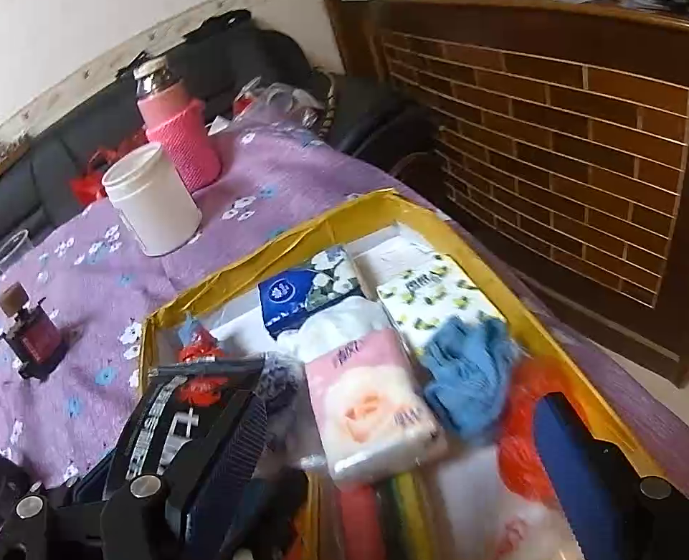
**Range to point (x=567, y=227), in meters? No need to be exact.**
0.93 m

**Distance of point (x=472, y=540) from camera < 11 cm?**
No

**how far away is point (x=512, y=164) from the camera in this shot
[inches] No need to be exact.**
38 in

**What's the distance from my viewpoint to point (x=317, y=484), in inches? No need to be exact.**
8 in

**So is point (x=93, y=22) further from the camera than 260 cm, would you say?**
No

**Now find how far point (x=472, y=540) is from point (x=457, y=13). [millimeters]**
988 mm

